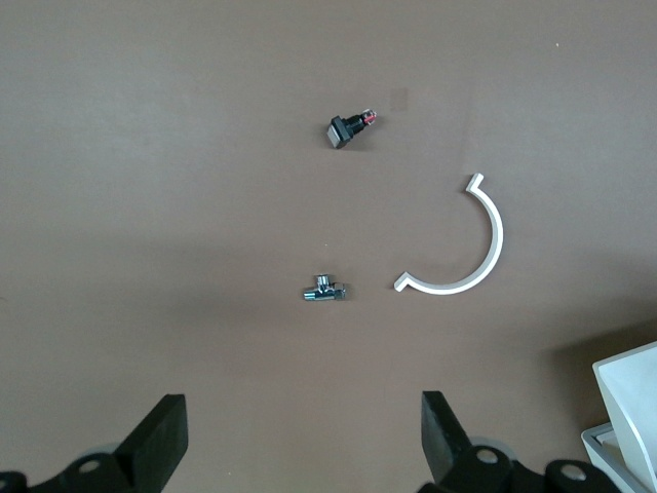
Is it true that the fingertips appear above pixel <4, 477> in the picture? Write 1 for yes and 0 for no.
1
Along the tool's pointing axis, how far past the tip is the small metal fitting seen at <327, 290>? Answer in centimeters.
40.8
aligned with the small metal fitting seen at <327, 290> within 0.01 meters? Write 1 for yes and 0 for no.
0
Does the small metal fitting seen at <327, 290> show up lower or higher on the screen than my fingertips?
higher
